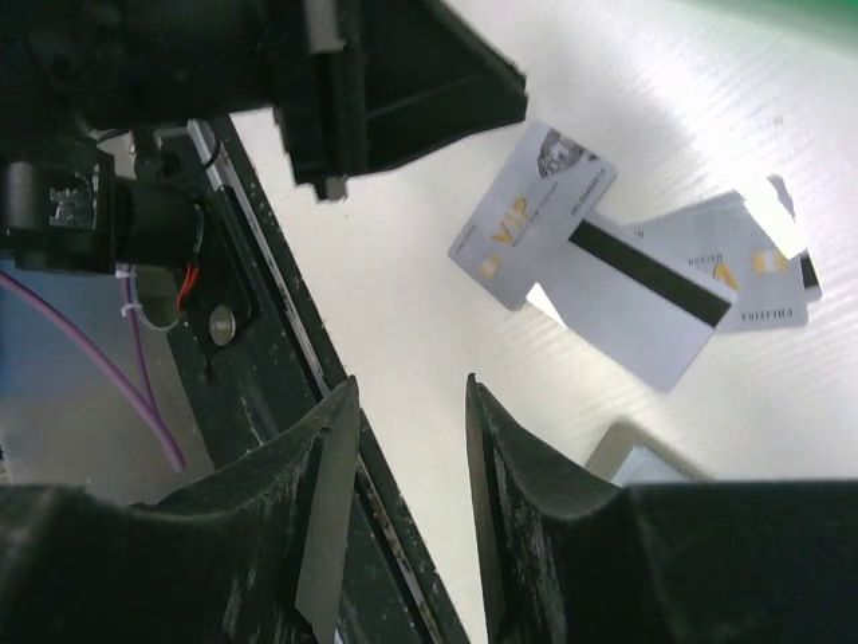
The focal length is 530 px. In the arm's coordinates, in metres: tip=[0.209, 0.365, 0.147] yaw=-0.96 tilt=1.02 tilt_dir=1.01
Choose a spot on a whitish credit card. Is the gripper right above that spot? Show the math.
Whitish credit card: at (553, 180)
Where the gripper would land: (563, 370)
Gap right in the picture ~ -0.003 m
Gap up in the picture ~ 0.095 m
Picture right, in the arm's axes = (cos(yaw), sin(yaw)) = (cos(-0.96), sin(-0.96)) = (0.574, -0.819)
Picture up, in the arm's axes = (-sin(yaw), cos(yaw)) = (0.819, 0.574)
Move = gap right * picture right + gap up * picture up = -0.003 * (0.574, -0.819) + 0.095 * (0.819, 0.574) = (0.076, 0.057) m
New position = tip + move = (0.209, 0.365) + (0.076, 0.057) = (0.285, 0.422) m
Distance to move = sqrt(0.076**2 + 0.057**2) = 0.095 m
Lined up (within 0.02 m)? 0.095 >= 0.02, so no
